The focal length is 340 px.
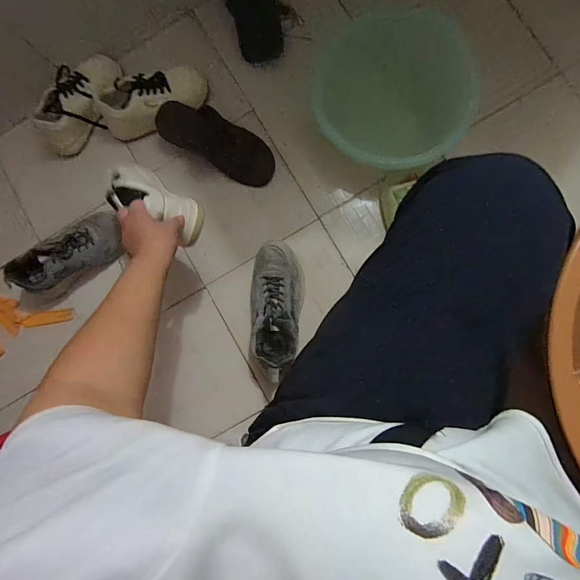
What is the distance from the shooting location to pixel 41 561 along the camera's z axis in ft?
0.498

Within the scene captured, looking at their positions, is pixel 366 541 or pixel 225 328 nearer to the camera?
pixel 366 541

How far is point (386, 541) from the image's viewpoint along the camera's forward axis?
16.2 cm

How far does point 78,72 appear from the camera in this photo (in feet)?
2.506

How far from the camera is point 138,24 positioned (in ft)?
2.623

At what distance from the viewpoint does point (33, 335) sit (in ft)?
2.727

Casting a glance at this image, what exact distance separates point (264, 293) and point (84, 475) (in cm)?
50.6

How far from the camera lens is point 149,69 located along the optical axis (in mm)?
857

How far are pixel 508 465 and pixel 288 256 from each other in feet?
1.727

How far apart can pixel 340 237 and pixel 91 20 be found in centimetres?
76.0

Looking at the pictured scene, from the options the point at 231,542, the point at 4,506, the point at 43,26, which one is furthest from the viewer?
the point at 43,26

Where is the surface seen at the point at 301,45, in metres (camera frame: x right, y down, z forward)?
(0.027, -0.571, 0.783)

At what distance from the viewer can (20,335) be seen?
2.710 feet

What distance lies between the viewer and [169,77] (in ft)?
2.441

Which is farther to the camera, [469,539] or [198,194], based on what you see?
[198,194]

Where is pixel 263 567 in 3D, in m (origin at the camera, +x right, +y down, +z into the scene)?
(-0.012, 0.123, 0.149)

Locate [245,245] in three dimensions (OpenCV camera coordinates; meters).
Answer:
(-0.101, -0.101, 0.764)

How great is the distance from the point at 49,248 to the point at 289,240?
51.2cm

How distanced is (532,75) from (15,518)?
1090mm

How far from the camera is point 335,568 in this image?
0.497 feet

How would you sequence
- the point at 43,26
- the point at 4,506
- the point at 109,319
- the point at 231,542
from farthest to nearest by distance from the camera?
1. the point at 43,26
2. the point at 109,319
3. the point at 4,506
4. the point at 231,542

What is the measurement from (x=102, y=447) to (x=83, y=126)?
863 millimetres

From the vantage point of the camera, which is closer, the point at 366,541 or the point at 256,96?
the point at 366,541
